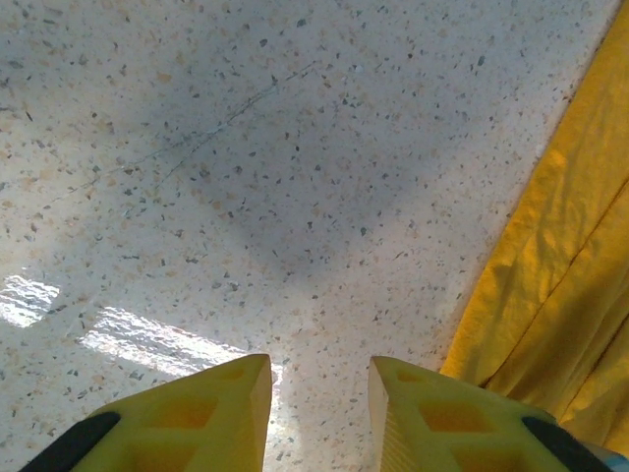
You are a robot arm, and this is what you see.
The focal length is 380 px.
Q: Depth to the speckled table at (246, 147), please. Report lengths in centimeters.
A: Around 16.3 centimeters
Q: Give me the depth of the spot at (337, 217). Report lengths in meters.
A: Around 0.183 meters
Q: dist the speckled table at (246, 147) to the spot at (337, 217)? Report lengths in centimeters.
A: Around 5.3 centimeters
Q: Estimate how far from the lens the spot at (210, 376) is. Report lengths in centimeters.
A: Around 7.7 centimeters
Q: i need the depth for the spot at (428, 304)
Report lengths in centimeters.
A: Around 20.9 centimeters
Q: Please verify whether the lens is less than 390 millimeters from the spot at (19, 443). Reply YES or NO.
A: YES
